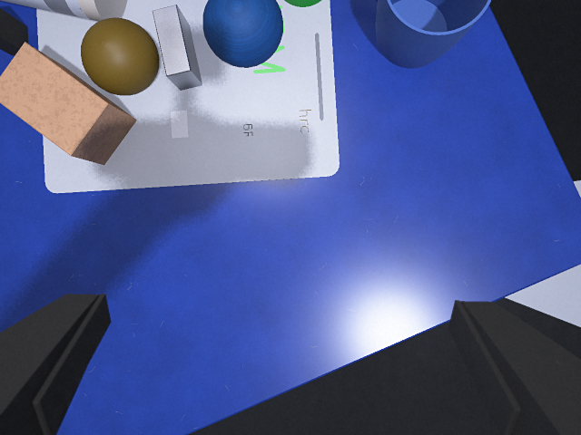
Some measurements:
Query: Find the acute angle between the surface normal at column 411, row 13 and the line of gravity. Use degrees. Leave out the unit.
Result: 0
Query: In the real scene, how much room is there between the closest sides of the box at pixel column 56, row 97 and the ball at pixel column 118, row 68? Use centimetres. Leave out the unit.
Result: 0.5
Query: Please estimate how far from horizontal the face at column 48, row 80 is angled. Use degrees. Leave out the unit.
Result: 0
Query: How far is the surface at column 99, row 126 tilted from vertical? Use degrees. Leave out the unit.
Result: 0
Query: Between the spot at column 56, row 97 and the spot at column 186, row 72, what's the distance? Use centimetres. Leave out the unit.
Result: 10.3
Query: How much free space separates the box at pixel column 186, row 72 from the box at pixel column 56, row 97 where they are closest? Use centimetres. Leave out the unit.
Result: 4.8
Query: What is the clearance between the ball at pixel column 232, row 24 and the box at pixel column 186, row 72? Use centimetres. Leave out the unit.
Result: 1.7
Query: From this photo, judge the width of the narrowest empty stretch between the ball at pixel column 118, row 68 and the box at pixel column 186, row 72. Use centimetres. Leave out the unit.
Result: 0.5
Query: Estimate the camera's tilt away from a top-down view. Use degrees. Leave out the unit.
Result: 3
